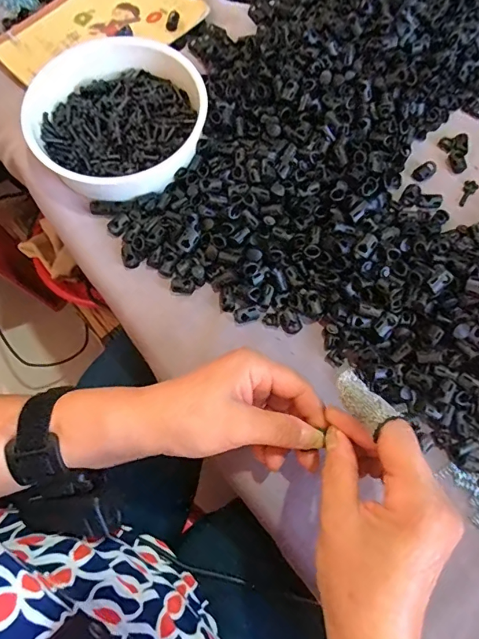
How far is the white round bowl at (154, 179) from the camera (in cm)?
42.1
